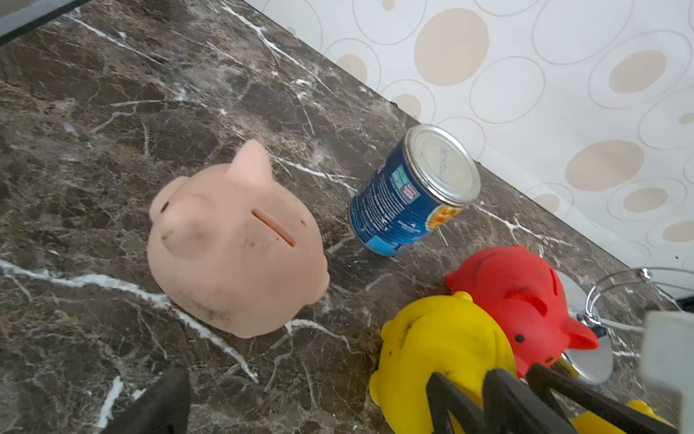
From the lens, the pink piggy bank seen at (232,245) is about 7 inches away.
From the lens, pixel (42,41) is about 11 inches away.
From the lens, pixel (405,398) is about 8 inches away.
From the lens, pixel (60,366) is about 7 inches away.
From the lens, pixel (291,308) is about 8 inches away.
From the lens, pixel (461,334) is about 9 inches away.
